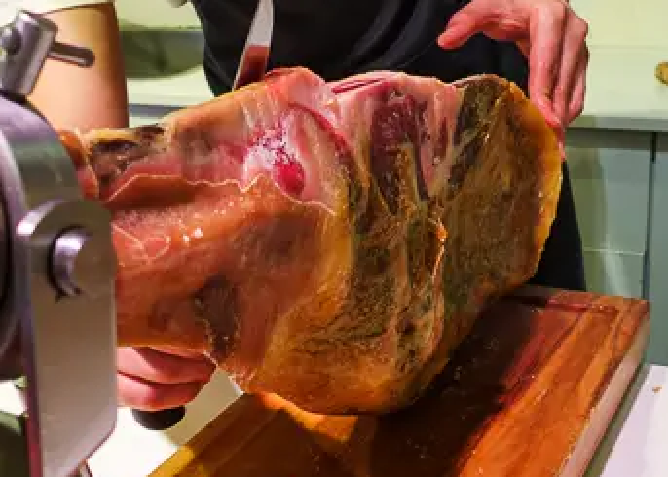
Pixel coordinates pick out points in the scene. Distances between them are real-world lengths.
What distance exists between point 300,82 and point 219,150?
0.09m

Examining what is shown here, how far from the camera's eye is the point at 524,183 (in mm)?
1021

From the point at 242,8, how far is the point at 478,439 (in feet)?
2.28

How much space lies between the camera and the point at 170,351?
2.37 ft

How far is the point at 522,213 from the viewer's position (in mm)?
1036

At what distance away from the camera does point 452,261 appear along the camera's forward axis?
896mm

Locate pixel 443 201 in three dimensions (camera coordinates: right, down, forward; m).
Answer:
(0.09, -0.03, 0.85)

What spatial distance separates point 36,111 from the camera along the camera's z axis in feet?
1.44

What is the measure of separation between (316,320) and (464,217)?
236 millimetres

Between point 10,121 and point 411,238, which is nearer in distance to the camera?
point 10,121

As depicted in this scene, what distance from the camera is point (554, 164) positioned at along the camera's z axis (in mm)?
1043

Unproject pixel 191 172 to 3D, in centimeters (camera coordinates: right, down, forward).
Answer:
(-9, -4, 63)

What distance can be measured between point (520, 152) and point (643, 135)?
2.28ft

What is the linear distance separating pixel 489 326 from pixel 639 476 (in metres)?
0.23

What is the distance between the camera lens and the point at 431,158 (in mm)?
819

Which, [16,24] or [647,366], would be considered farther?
[647,366]

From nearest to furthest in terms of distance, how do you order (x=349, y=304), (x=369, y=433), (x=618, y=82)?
1. (x=349, y=304)
2. (x=369, y=433)
3. (x=618, y=82)

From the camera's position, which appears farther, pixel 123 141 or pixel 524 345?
pixel 524 345

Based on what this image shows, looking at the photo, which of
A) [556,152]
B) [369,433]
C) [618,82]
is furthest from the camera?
[618,82]

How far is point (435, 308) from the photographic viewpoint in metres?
0.84

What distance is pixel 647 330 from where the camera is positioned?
1048 mm

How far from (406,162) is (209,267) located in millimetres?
213

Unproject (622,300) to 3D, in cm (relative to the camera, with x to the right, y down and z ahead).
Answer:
(30, 7, 107)
